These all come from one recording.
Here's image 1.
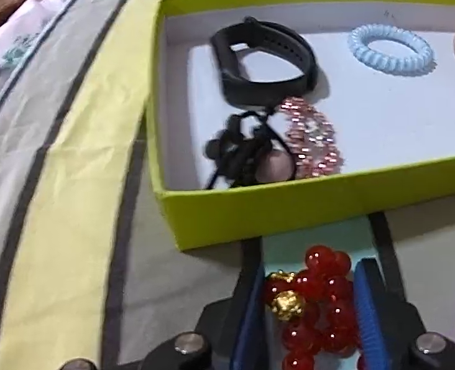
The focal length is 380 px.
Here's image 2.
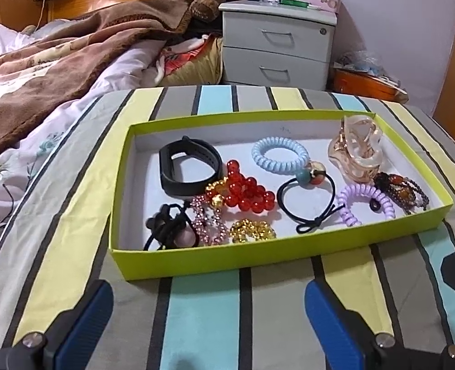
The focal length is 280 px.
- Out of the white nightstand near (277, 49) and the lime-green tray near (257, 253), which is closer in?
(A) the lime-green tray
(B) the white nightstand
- A
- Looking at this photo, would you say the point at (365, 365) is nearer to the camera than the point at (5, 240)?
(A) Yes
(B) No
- A
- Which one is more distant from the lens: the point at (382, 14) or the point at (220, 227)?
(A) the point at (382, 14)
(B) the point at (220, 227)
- A
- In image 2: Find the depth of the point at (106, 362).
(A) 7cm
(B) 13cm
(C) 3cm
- B
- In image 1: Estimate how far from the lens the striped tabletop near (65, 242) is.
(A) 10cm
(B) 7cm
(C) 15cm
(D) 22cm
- C
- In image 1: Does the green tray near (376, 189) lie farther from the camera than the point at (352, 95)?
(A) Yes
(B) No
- B
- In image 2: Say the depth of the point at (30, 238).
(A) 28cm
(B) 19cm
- B
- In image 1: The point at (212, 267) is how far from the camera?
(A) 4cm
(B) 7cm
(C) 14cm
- C
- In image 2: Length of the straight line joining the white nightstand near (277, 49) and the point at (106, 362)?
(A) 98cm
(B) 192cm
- A
